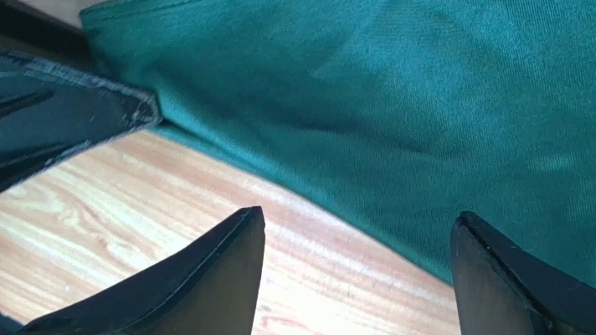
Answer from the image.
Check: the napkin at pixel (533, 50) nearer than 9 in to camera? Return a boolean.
true
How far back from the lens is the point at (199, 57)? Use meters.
0.211 m
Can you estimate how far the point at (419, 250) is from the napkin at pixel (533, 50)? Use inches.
3.2 in
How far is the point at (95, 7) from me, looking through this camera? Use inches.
8.4 in
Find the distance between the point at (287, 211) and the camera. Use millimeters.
219 mm
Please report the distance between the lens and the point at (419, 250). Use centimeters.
19.4 cm
